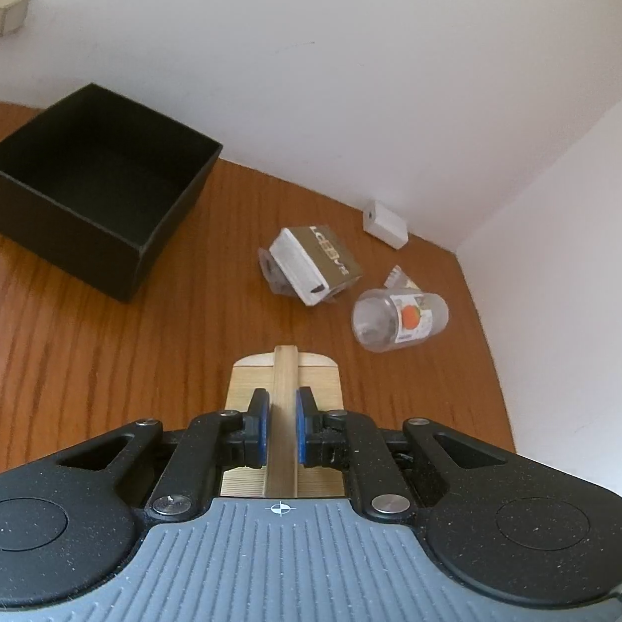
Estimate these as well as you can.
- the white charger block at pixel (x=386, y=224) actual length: 60 mm.
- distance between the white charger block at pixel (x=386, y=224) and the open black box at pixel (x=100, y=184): 287 mm.
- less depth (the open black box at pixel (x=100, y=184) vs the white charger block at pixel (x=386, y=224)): The open black box.
